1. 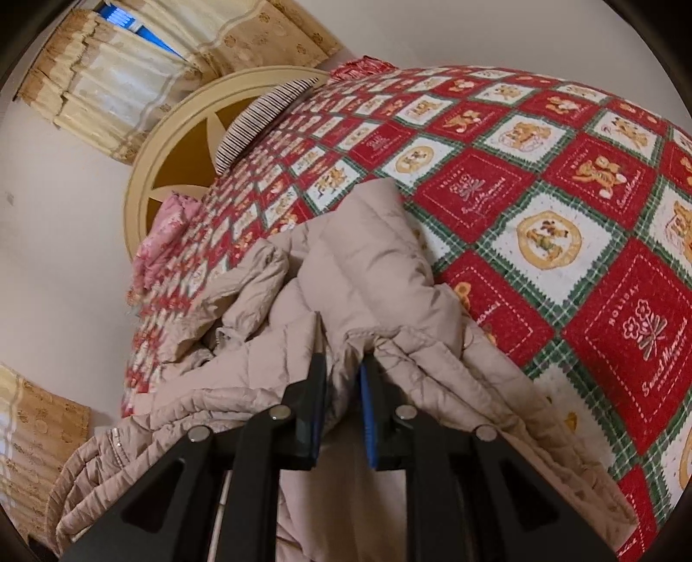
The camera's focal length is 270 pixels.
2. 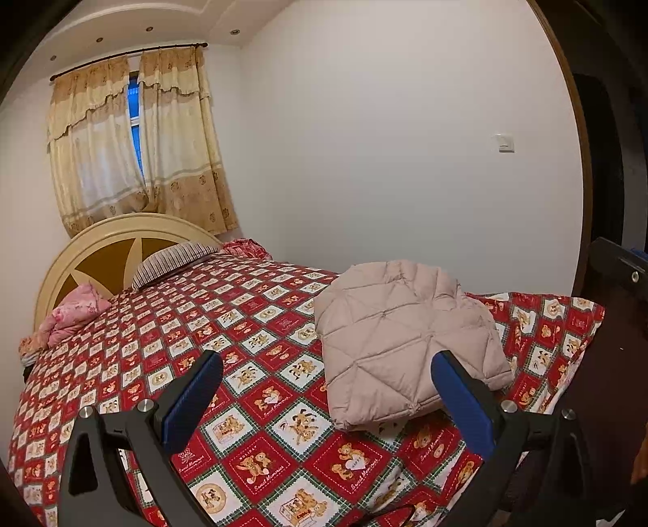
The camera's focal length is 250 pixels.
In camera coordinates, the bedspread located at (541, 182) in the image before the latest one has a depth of 16 cm.
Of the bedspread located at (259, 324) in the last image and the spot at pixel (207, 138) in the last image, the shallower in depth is the bedspread located at (259, 324) in the last image.
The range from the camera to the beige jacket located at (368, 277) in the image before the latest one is 17 cm.
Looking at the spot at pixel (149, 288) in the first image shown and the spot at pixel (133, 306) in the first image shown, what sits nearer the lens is the spot at pixel (149, 288) in the first image shown.
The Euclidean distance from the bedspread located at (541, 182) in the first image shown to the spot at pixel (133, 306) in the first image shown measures 208 cm.
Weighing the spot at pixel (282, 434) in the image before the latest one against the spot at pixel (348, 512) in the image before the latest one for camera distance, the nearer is the spot at pixel (282, 434) in the image before the latest one.
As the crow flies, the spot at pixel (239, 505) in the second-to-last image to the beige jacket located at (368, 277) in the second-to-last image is 14 cm.
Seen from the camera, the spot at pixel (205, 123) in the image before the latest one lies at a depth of 106 cm.
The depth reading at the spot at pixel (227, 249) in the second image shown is 174 cm.
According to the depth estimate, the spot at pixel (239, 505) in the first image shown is 4 cm from the camera.
